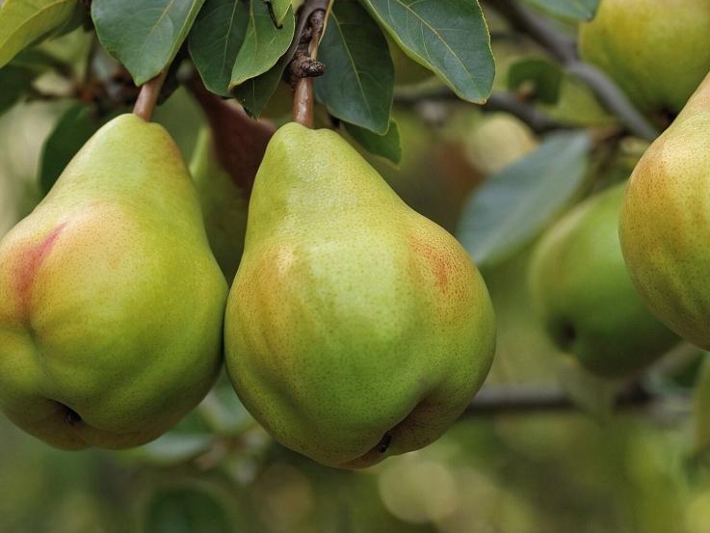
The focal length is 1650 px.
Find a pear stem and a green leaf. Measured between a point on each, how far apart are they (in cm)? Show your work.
Pear stem: at (148, 96), depth ≈ 50.3 cm
Green leaf: at (431, 16), depth ≈ 48.7 cm
Gap in the image plane ≈ 8.9 cm
Depth gap = 50.3 - 48.7 = 1.6 cm
Distance = sqrt(gap in the image plane^2 + depth gap^2) = sqrt(8.9^2 + 1.6^2) = 9.0 cm
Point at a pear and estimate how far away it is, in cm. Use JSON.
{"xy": [352, 308], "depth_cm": 42.9}
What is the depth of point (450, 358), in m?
0.441
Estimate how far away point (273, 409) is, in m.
0.445
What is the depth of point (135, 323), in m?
0.440
